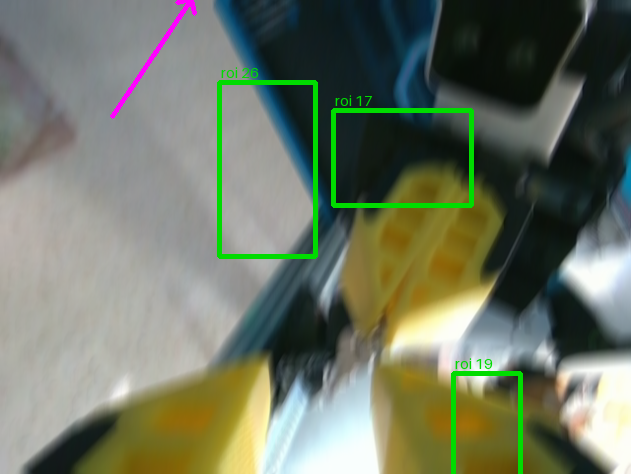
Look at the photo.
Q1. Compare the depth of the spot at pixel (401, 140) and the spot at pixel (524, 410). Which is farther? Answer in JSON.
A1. {"value": "spot at pixel (401, 140)"}

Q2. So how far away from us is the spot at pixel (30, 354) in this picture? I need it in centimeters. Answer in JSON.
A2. {"value_cm": 29.3}

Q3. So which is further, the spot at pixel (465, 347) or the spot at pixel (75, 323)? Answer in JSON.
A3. {"value": "spot at pixel (465, 347)"}

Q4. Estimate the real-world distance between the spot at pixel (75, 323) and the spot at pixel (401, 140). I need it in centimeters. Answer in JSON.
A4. {"value_cm": 31.2}

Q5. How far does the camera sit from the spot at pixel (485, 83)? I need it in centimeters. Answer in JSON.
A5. {"value_cm": 13.7}

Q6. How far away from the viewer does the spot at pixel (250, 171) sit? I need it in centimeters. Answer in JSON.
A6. {"value_cm": 58.3}

